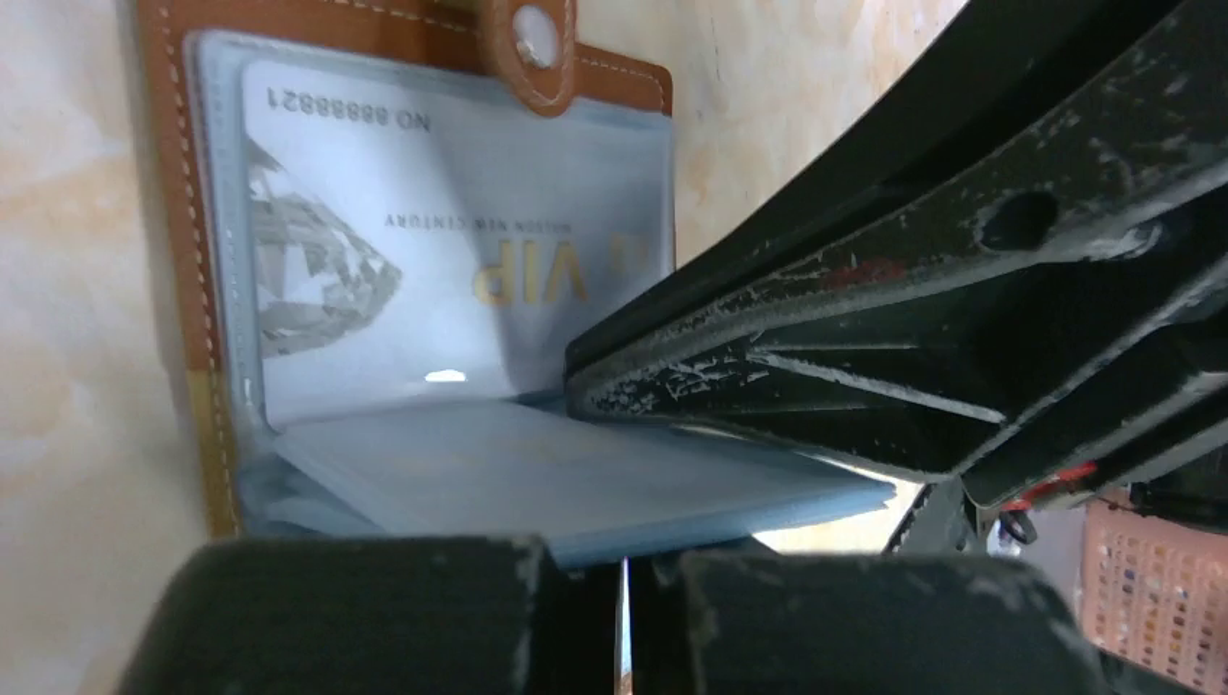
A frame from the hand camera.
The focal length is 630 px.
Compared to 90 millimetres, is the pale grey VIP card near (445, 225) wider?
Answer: no
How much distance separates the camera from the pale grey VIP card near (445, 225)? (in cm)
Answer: 11.1
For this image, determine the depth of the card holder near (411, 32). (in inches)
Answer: 4.1
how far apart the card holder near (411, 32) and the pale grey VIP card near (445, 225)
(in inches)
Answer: 1.3
